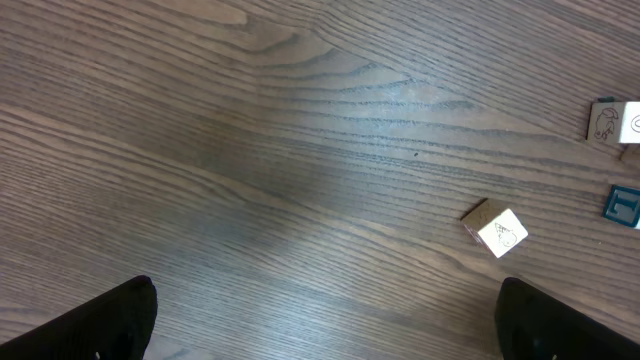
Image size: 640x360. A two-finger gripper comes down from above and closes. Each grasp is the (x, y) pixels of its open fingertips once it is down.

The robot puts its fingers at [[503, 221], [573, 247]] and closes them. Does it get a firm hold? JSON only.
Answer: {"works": false, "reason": "finger_hits_object"}

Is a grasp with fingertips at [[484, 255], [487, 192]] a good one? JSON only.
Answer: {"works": true}

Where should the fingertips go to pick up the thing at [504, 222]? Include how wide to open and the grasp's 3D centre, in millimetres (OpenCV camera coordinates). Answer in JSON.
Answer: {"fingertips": [[461, 244], [511, 203]], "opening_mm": 53, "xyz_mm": [139, 36, 272]}

